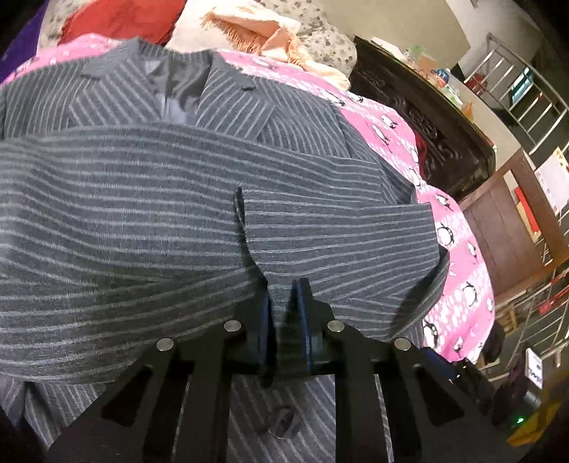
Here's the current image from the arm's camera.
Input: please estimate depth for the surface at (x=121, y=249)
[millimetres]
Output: Depth: 93 mm.
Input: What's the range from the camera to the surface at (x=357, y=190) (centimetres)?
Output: 19.6 cm.
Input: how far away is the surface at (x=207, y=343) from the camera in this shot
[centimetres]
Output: Approximately 7.0 cm.
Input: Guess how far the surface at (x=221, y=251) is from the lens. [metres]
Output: Depth: 0.124 m.
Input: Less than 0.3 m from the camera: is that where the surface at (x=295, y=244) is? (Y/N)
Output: Y
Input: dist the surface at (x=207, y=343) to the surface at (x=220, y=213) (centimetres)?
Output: Just about 8.3 cm.
